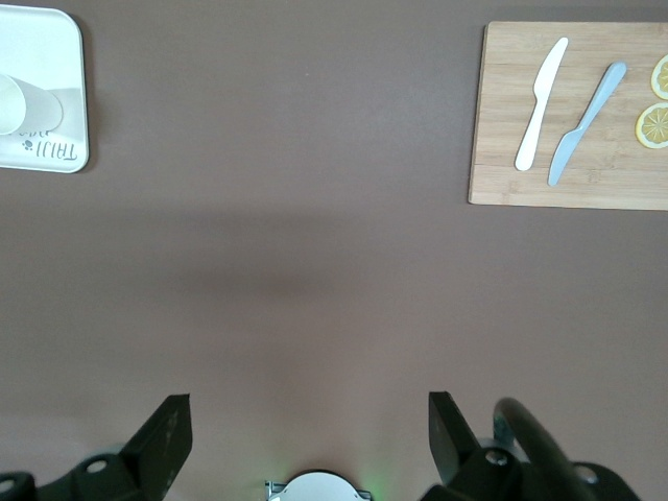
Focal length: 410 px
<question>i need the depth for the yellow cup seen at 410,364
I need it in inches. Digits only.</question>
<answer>yellow cup not found</answer>
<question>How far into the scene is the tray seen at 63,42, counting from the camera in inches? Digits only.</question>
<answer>22.2</answer>
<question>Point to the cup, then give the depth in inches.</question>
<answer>21,103, 20.1 inches</answer>
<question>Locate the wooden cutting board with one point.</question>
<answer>569,115</answer>
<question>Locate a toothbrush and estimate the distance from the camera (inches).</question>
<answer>toothbrush not visible</answer>
